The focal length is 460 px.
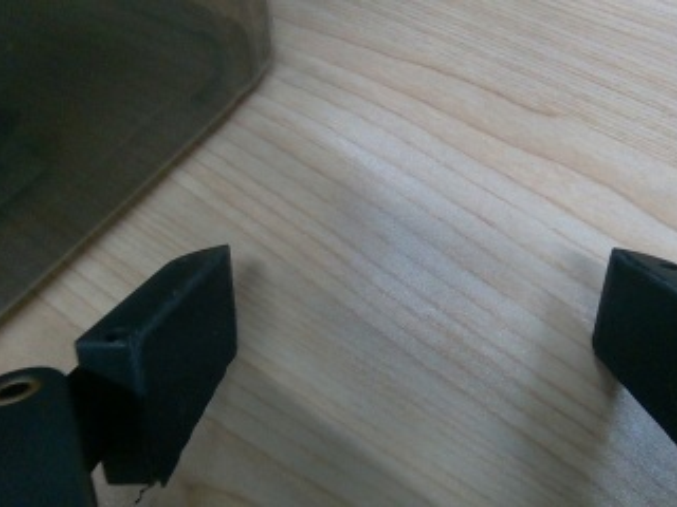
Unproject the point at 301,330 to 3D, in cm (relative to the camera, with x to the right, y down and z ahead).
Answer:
(-0.8, 1.7, 10.3)

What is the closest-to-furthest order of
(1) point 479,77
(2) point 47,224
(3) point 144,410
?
1. (3) point 144,410
2. (2) point 47,224
3. (1) point 479,77

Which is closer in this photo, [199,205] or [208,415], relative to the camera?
[208,415]

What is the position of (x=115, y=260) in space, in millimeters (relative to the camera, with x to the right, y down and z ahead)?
(-54, 2, 115)

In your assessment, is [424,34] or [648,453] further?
[424,34]

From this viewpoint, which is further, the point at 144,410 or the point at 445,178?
the point at 445,178

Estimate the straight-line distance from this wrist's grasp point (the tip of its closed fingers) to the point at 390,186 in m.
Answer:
0.025

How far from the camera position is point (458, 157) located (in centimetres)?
12.3

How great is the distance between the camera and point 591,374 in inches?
3.71

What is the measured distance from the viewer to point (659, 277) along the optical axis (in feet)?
0.233

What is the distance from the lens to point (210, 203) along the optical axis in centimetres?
12.1

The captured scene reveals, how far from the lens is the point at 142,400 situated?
6.4 centimetres

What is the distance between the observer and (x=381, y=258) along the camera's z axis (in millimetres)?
110

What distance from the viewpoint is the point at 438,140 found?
0.414ft

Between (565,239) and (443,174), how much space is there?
0.115 feet

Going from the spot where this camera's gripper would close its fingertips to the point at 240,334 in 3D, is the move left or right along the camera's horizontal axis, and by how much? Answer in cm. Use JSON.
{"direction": "left", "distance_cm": 3.8}

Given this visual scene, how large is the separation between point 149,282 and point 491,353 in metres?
0.070

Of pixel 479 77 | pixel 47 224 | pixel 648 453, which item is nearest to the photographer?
pixel 648 453

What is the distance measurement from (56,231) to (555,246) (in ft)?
0.388

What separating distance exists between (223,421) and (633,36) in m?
0.165

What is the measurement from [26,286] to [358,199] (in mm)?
81

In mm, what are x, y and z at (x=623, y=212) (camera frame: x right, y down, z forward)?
(72, -11, 112)

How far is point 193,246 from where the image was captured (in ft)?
0.379

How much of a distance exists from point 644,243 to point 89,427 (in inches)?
4.70

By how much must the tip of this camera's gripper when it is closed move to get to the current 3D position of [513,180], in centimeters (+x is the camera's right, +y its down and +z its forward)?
(3.0, -2.6, 0.7)

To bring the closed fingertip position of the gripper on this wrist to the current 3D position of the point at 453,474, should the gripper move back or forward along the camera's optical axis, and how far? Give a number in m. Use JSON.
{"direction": "back", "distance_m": 0.024}

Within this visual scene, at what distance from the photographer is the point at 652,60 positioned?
0.136 meters
